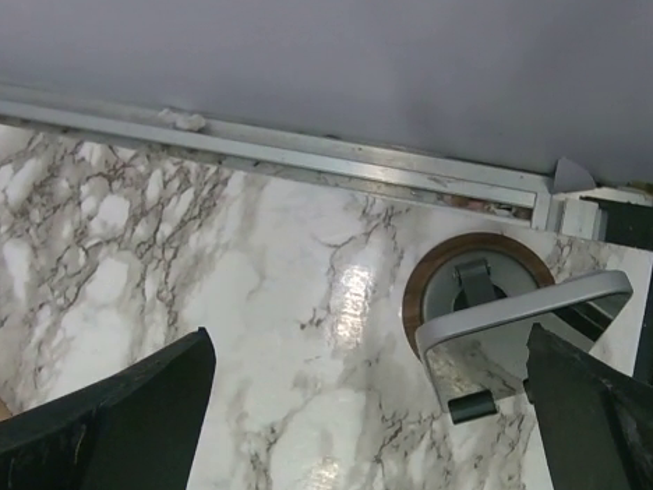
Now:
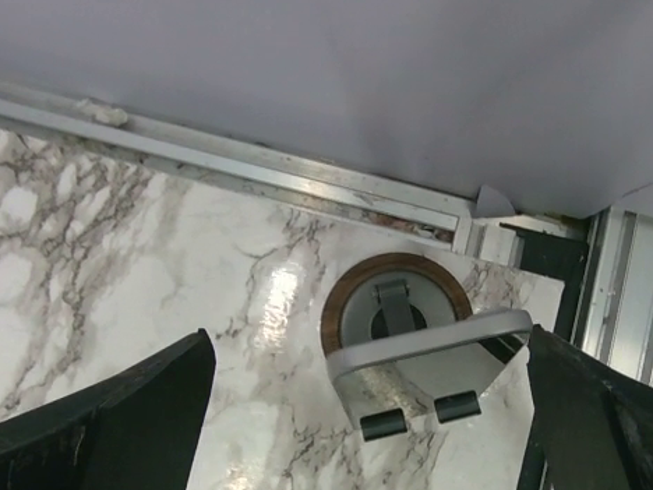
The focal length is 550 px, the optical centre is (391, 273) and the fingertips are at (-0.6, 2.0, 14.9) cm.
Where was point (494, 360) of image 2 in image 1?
[582, 338]
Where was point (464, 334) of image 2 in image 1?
[545, 303]
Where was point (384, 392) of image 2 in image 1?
[470, 375]
